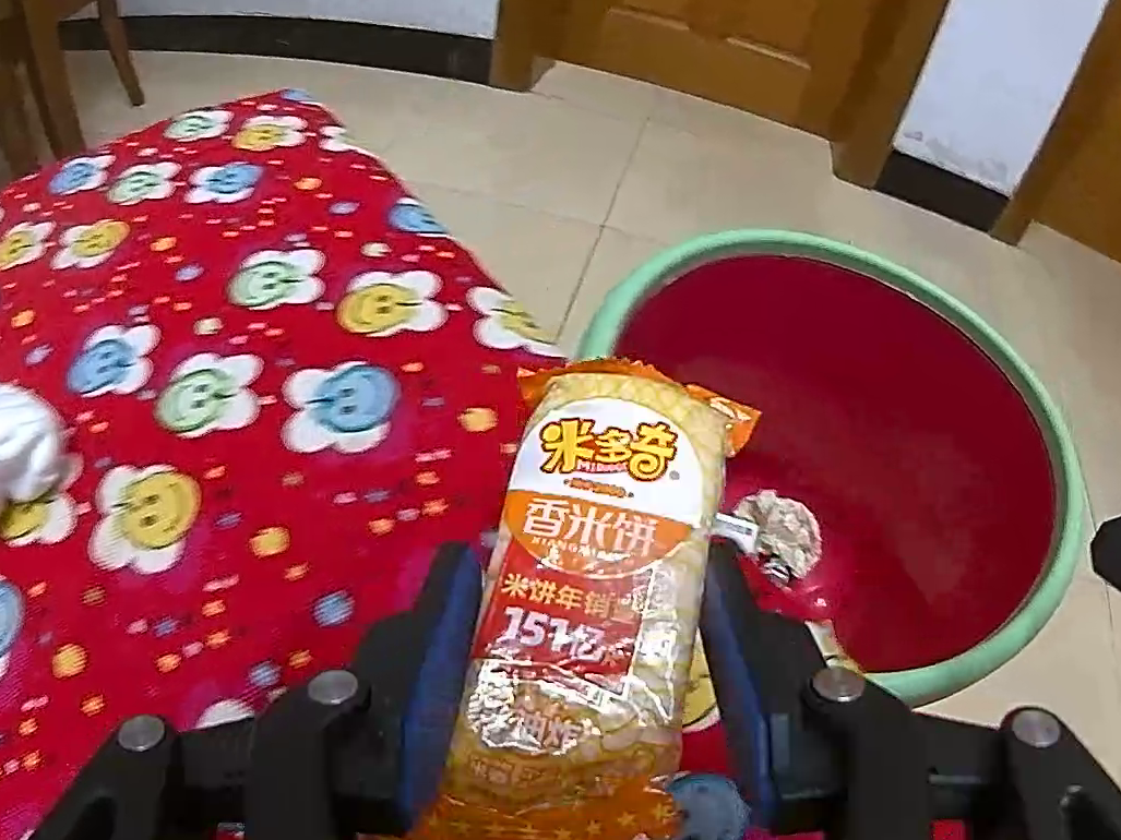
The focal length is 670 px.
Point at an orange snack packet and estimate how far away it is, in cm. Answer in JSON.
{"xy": [563, 756], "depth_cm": 9.1}
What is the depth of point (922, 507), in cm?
38.3
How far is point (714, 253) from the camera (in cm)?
32.8
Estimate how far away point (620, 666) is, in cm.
9.9
